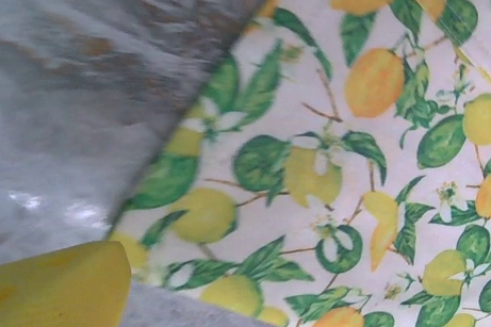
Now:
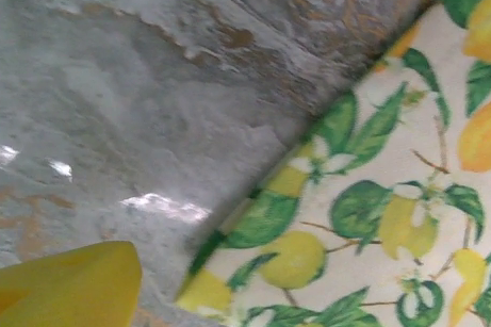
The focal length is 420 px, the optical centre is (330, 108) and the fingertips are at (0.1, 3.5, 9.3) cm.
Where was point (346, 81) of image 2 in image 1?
[210, 74]
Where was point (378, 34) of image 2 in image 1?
[232, 29]
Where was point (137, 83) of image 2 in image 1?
[6, 96]
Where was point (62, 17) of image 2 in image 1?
out of view
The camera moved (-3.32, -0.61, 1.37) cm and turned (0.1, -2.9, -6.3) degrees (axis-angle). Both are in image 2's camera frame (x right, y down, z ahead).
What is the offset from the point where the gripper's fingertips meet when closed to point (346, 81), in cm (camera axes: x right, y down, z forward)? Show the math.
Match in image 1: (210, 74)
Lens distortion: small
Corrected for the turn = (210, 74) rotated by (-0.1, 2.9, 6.3) degrees = (237, 64)
Shift in x = 237 − 346 = -109 px
Pixels from centre = 237 − 330 = -93 px
Depth = (focal length × move right − pixels from centre × move ahead) ÷ shift = (420 × (-3.32) − (-93) × 1.37) ÷ (-109) = (-1394.4 − (-127.41)) ÷ (-109) = -1266.99 ÷ (-109) = 11.6 cm
Right of the camera = (x − centre x) × depth ÷ focal length = (346 − 330) × 11.6 ÷ 420 = 0.4 cm
Down from the camera = (y − centre y) × depth ÷ focal length = (81 − 108) × 11.6 ÷ 420 = -0.7 cm
From the fingertips = (right, down, depth) − fingertips = (0.4, -0.7, 11.6) − (0.1, 3.5, 9.3) = (0.3, -4.2, 2.3) cm
Between the fingers? no
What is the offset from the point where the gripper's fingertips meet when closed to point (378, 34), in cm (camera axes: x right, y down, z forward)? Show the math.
Match in image 1: (232, 29)
Lens distortion: small
Corrected for the turn = (232, 29) rotated by (-0.1, 2.9, 6.3) degrees = (263, 22)
Shift in x = 263 − 378 = -115 px
Pixels from centre = 263 − 330 = -67 px
Depth = (focal length × move right − pixels from centre × move ahead) ÷ shift = (420 × (-3.32) − (-67) × 1.37) ÷ (-115) = (-1394.4 − (-91.79)) ÷ (-115) = -1302.61 ÷ (-115) = 11.3 cm
Right of the camera = (x − centre x) × depth ÷ focal length = (378 − 330) × 11.3 ÷ 420 = 1.3 cm
Down from the camera = (y − centre y) × depth ÷ focal length = (34 − 108) × 11.3 ÷ 420 = -2.0 cm
From the fingertips = (right, down, depth) − fingertips = (1.3, -2.0, 11.3) − (0.1, 3.5, 9.3) = (1.2, -5.5, 2.0) cm
Between the fingers? no
